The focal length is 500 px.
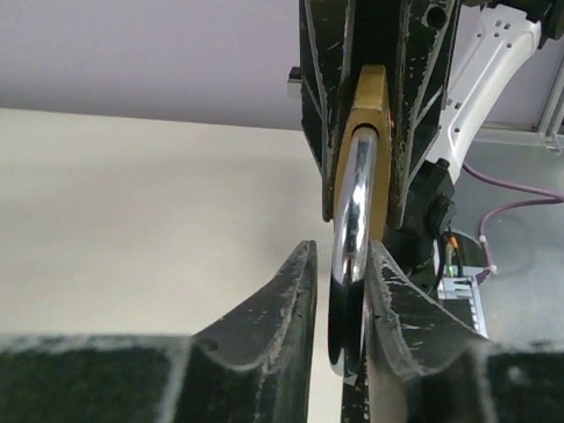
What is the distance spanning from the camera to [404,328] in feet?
0.27

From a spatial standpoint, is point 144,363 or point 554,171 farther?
point 554,171

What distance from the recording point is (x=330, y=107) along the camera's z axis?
18.8cm

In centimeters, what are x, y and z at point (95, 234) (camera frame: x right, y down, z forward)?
(-22.2, 2.7, 64.2)

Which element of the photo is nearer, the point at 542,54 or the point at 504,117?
the point at 542,54

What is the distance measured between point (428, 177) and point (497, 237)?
207 millimetres

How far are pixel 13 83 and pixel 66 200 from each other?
1.013 ft

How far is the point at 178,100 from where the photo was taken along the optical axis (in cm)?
85.0

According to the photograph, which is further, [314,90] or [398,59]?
[314,90]

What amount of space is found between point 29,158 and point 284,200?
37.5 cm

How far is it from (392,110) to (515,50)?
0.38 meters

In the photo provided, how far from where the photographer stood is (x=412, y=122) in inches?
7.20

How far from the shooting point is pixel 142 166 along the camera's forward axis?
2.420ft

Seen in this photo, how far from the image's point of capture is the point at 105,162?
2.456 ft

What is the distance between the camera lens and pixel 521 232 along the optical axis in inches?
24.32

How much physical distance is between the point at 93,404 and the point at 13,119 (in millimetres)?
910

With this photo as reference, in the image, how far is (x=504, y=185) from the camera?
0.68 metres

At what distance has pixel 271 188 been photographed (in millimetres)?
697

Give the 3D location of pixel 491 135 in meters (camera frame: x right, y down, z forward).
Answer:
(0.341, -0.124, 0.773)

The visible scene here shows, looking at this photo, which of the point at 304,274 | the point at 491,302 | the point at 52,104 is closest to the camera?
the point at 304,274

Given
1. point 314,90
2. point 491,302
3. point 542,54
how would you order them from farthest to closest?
point 542,54 > point 491,302 > point 314,90

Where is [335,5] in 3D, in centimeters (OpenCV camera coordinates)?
(2.0, -7.8, 18.5)

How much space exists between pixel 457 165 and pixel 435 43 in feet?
1.07
